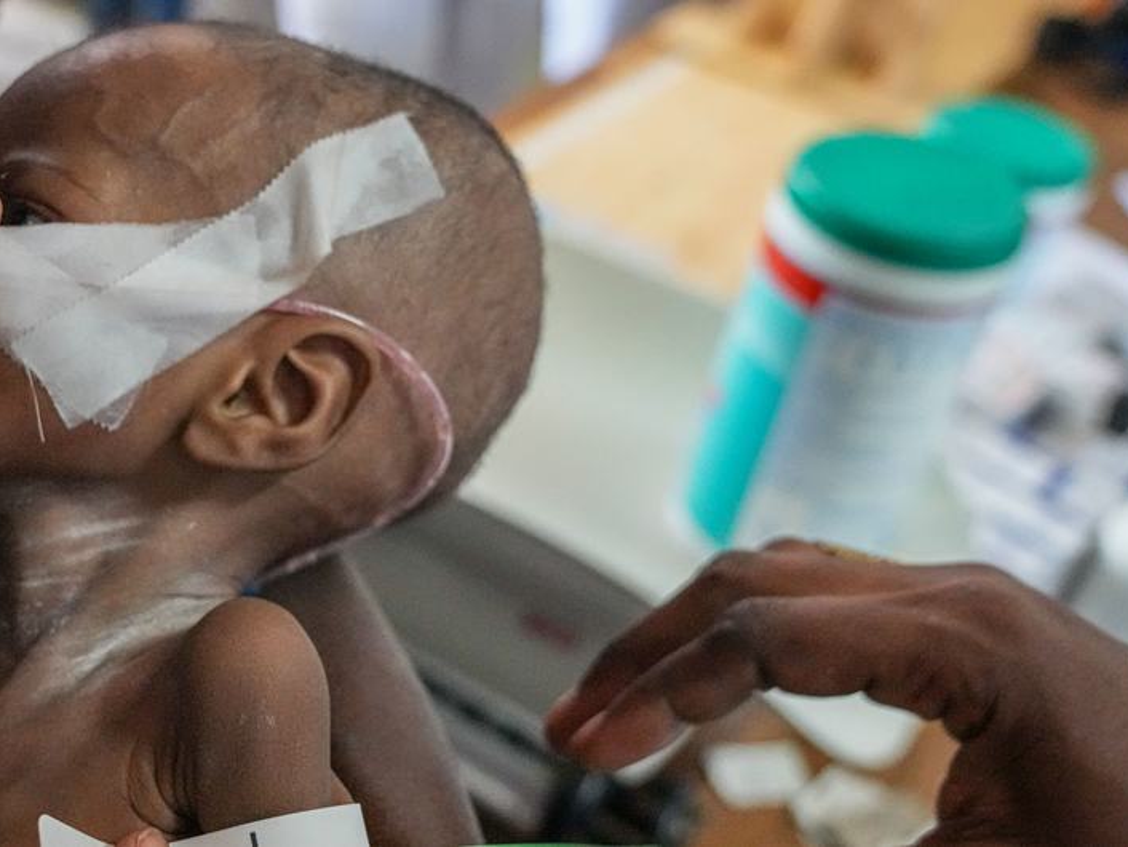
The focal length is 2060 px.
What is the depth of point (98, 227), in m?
0.491
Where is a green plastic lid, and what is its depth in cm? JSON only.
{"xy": [909, 202], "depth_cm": 69.8}
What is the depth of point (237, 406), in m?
0.529
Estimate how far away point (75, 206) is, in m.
0.496
